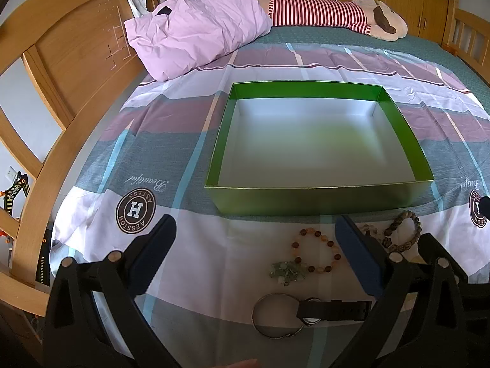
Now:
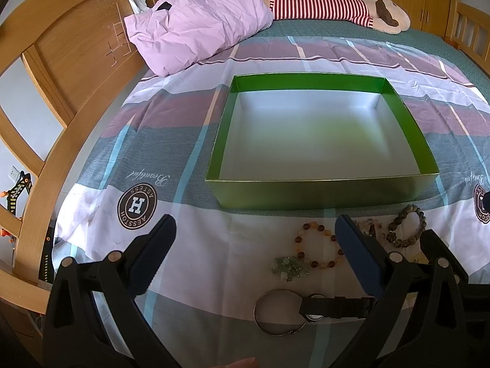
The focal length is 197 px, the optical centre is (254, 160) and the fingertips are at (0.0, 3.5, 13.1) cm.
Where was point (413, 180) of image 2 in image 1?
[408, 187]
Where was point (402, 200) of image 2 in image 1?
[397, 206]
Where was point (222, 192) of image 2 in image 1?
[221, 198]
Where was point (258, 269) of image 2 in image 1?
[256, 273]
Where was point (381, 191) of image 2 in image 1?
[377, 196]
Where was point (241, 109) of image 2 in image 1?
[239, 115]
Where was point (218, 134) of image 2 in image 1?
[217, 141]
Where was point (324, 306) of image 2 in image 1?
[321, 309]
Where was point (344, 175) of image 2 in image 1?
[341, 182]
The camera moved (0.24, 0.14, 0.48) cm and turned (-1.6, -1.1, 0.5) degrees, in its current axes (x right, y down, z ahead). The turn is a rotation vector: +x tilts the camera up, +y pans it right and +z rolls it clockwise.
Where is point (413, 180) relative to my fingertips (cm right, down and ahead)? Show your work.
In image 1: (408, 187)
Lens distortion: too large to triangulate
Depth by eye ~ 16.9 cm
Right of the camera ~ 18.1 cm
Down from the camera ~ 2.4 cm
Offset = (right, down, depth) - fingertips = (18.1, 2.4, 16.9) - (0.0, 3.5, 13.1) = (18.1, -1.1, 3.8) cm
If I closed now, would that point be between the fingertips? no
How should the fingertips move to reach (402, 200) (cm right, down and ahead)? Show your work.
In image 1: (397, 206)
Lens distortion: too large to triangulate
Depth by eye ~ 21.1 cm
Right of the camera ~ 20.4 cm
Down from the camera ~ 5.6 cm
Offset = (right, down, depth) - fingertips = (20.4, 5.6, 21.1) - (0.0, 3.5, 13.1) = (20.4, 2.1, 8.0) cm
If I closed now, would that point be between the fingertips? no
